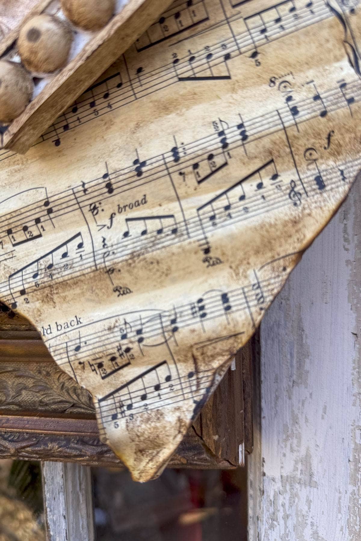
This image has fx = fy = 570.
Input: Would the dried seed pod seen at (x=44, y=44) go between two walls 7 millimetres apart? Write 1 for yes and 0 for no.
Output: 0
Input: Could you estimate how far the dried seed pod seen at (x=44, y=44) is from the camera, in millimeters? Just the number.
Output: 173
